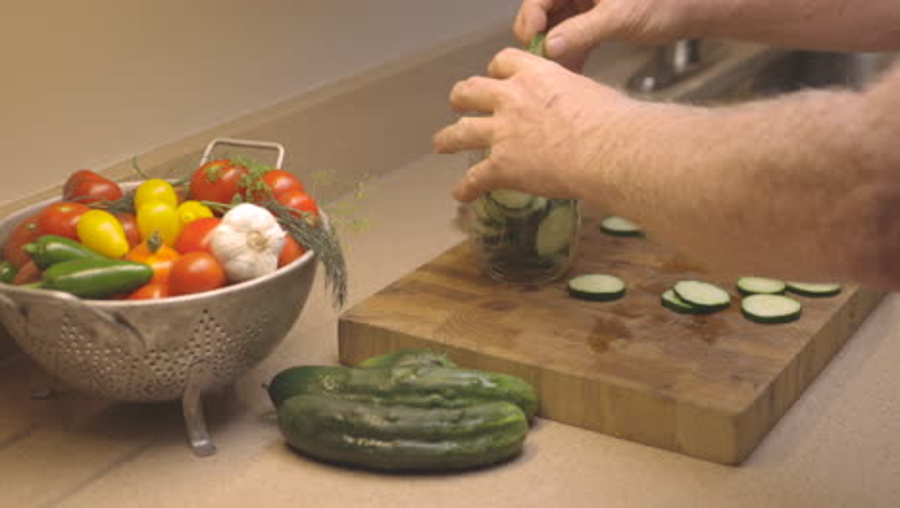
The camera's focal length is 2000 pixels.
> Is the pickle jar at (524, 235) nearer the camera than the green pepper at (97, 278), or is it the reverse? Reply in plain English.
The green pepper is nearer.
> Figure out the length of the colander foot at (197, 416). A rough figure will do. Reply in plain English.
It's about 6 cm long.
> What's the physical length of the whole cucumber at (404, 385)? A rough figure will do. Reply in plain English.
Around 18 cm long.
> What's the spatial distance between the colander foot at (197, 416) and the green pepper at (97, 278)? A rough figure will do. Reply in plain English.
Close to 14 cm.
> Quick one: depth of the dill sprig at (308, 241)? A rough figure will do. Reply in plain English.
It's about 143 cm away.
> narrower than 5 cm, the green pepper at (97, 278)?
Yes
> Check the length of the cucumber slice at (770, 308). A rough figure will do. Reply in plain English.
It's 5 cm long.
